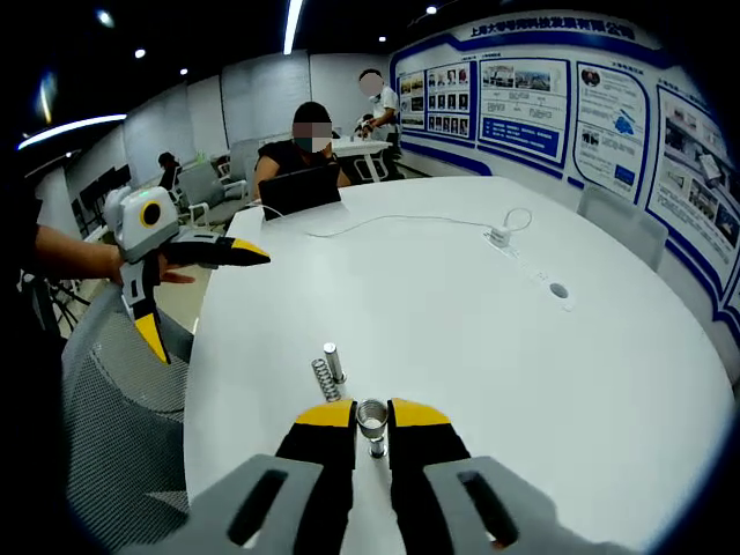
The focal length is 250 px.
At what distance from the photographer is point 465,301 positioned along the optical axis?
1.111ft

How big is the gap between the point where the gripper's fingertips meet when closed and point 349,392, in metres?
0.13

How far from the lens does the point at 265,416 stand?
0.696 ft

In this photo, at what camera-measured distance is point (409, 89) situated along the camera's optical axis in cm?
303.5

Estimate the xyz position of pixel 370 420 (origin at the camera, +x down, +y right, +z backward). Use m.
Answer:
(0.069, -0.002, -0.112)

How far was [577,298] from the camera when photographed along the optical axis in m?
0.32

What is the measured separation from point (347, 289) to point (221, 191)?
8.175 feet

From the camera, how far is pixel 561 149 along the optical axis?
1362 mm

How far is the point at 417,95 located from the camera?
291.8 cm

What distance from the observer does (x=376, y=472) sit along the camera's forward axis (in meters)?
0.17

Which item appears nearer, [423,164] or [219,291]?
[219,291]

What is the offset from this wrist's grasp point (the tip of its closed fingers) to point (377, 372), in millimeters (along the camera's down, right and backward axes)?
(33, 0, -131)

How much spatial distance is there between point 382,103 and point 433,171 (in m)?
1.61

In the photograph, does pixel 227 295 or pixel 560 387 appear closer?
pixel 560 387

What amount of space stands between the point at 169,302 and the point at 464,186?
89.90 inches

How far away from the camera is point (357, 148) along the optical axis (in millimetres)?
1902

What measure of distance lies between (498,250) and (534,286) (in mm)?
120

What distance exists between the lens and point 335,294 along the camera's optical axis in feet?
1.19

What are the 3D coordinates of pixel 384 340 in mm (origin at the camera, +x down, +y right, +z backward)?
(65, 13, -292)

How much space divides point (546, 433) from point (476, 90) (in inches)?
122.18

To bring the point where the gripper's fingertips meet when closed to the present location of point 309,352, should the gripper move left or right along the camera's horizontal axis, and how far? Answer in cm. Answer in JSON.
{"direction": "left", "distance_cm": 8.2}

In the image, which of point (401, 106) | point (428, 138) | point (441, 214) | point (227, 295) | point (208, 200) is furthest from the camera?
point (401, 106)

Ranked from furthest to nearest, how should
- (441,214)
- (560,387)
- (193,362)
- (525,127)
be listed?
(525,127), (441,214), (193,362), (560,387)

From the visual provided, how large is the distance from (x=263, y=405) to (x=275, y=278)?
234 millimetres

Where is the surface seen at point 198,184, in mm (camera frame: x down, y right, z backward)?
(-974, -1671, -1721)

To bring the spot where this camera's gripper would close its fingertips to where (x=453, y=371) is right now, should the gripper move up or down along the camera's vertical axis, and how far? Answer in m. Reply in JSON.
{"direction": "down", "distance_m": 0.033}
